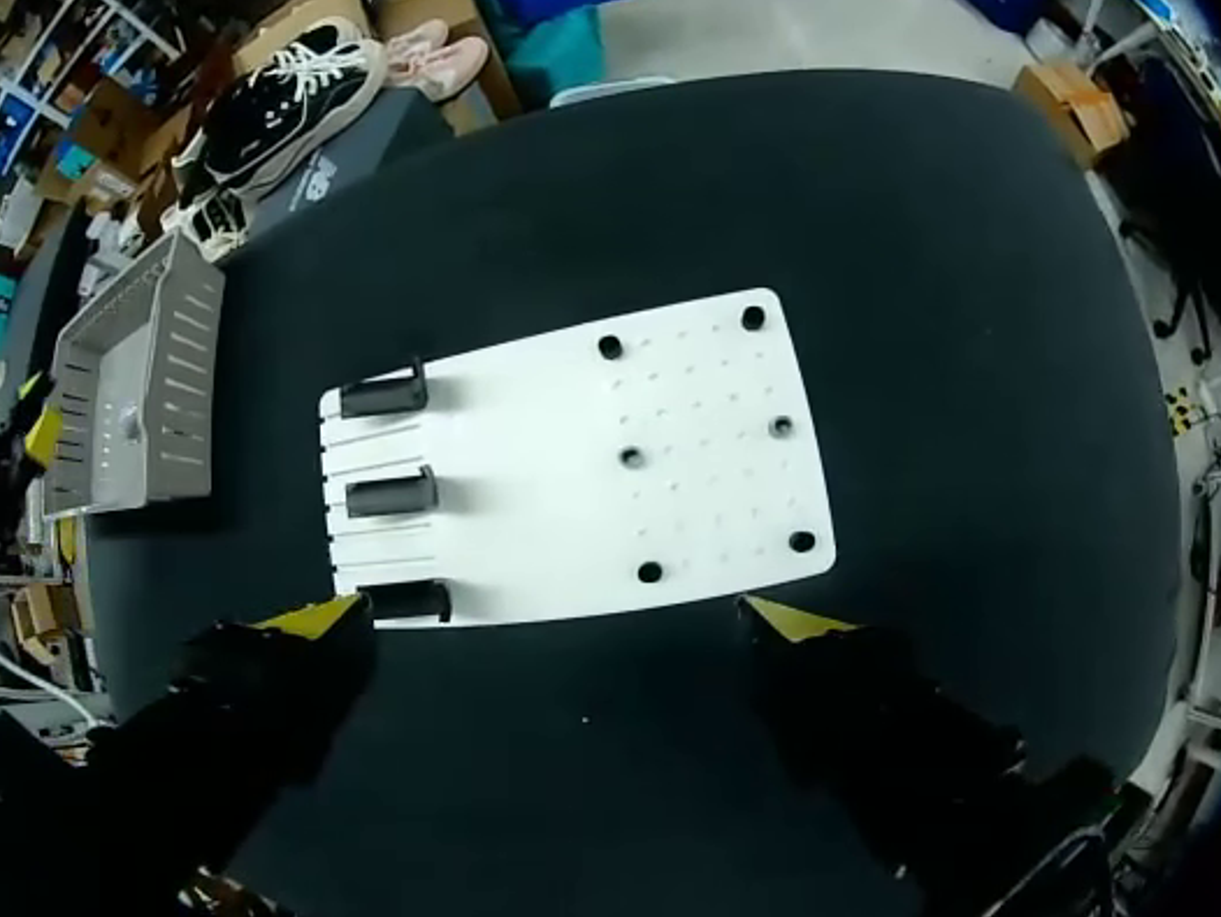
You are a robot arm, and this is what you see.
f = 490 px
How far does the box lie from the point of view of this shot, in inches?

11.4 inches

Before the grasp: does the board fit within a 11 inches grip aperture?

Yep

please estimate depth for the board
Use inches.

9.5 inches

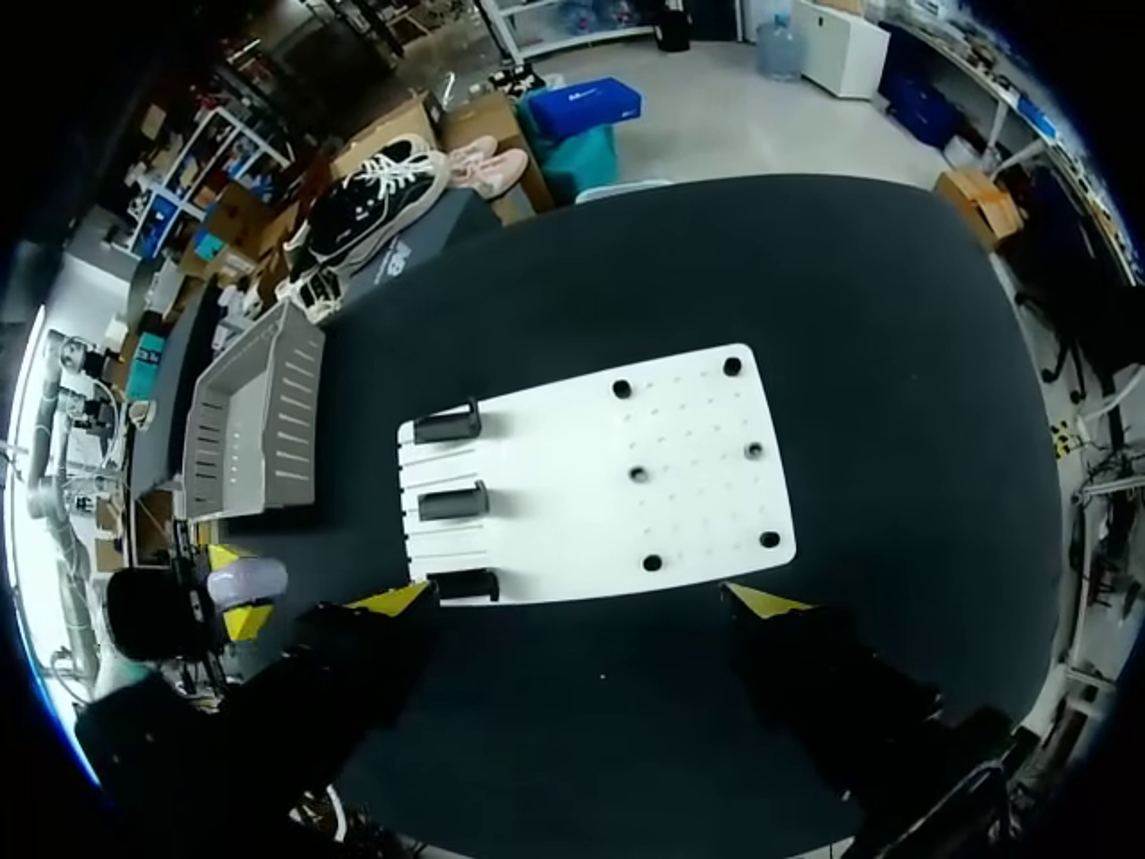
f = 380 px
How far does the board lie from the point of view of this shot, in inches?

10.2 inches

